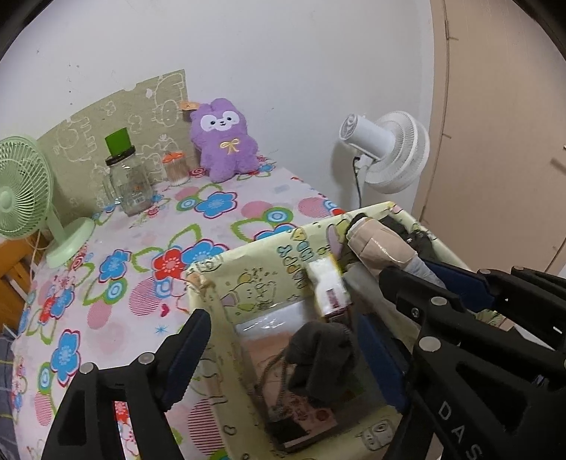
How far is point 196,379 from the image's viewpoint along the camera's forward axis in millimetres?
174

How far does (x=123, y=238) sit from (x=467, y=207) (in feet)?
4.203

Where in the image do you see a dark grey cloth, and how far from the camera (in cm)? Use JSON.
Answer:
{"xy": [321, 357], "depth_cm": 11.2}

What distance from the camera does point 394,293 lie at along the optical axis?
10.6 centimetres

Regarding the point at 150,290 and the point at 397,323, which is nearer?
the point at 397,323

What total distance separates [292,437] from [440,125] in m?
1.218

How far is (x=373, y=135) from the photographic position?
589mm

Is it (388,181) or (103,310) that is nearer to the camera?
(103,310)

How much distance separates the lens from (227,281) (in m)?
0.171

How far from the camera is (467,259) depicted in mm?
904

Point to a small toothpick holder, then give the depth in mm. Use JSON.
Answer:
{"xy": [176, 166], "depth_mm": 479}

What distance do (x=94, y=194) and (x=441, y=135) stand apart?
4.484 feet

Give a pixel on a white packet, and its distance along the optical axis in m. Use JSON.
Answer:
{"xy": [328, 285], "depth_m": 0.155}

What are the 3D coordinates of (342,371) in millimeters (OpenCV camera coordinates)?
(36, 83, 113)

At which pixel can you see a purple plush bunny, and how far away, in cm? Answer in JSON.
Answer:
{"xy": [224, 140], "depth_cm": 46.7}

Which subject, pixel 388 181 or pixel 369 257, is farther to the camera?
pixel 388 181

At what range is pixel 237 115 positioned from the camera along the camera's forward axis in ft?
1.620

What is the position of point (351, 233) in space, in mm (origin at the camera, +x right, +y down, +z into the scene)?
(41, 2, 132)

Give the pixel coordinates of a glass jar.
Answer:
(128, 177)

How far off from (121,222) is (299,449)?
20.21 inches

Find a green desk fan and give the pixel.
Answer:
[16,185]

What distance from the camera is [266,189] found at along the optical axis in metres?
0.442

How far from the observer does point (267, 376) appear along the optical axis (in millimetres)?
143
